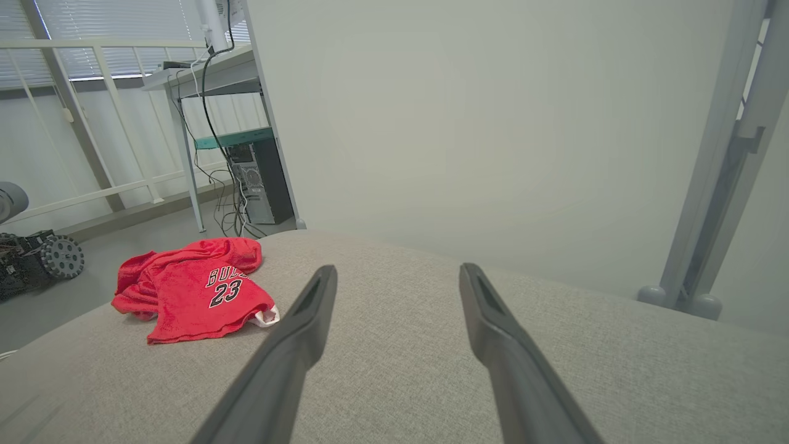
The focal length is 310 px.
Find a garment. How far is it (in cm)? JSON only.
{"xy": [194, 290], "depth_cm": 34.3}
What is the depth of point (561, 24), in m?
0.460
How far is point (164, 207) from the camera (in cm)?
208.7
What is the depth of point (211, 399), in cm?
22.4
